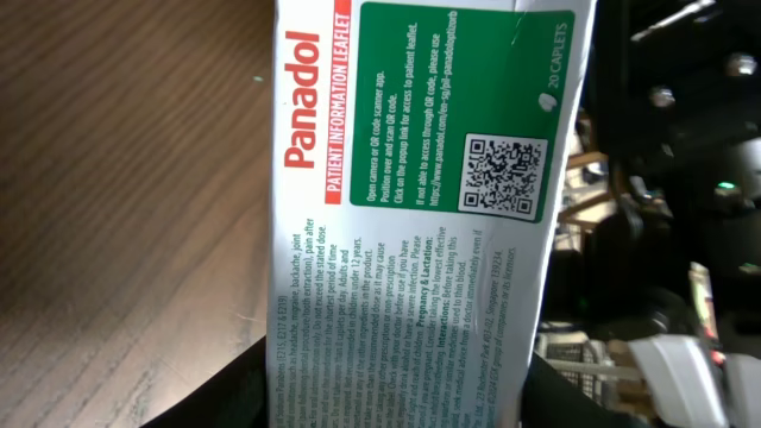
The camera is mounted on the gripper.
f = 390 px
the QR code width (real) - 0.013 m.
